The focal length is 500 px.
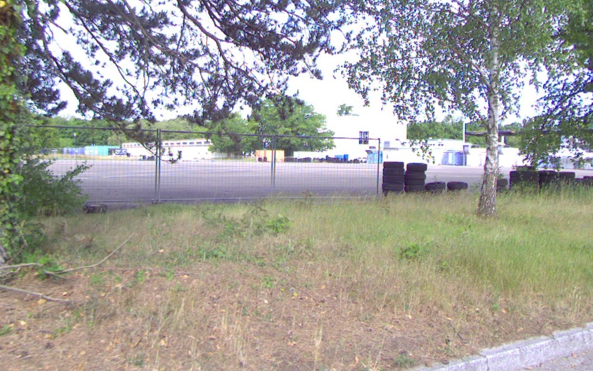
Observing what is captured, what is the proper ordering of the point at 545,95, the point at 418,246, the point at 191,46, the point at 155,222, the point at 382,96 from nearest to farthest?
1. the point at 418,246
2. the point at 155,222
3. the point at 191,46
4. the point at 382,96
5. the point at 545,95

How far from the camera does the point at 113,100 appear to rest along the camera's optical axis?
10133 millimetres

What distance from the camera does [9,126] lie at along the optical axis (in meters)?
3.86

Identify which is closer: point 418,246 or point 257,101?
point 418,246

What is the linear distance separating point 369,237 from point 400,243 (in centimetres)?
112

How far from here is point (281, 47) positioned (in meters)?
11.0

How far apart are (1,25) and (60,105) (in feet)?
30.2

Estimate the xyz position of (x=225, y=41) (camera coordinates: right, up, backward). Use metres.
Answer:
(-1.51, 2.93, -10.36)

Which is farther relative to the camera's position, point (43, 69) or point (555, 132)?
point (555, 132)

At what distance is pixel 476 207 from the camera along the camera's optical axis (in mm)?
11027

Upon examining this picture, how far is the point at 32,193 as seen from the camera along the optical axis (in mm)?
9770

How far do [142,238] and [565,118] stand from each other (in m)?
13.4

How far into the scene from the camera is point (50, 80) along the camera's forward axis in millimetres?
11947

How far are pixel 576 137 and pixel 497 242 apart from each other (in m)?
11.9

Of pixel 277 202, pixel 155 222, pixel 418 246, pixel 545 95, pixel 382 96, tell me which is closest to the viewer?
pixel 418 246

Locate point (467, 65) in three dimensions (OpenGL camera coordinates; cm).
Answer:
(426, 291, -1277)

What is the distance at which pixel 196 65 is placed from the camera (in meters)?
9.98

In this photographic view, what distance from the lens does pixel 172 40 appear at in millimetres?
9830

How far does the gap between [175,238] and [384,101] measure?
23.5ft

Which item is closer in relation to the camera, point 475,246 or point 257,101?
point 475,246

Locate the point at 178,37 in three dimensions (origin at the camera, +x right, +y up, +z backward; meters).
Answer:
(-2.37, 2.84, -9.73)

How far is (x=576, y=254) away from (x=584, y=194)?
9.58m

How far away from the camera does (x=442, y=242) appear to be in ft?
20.4
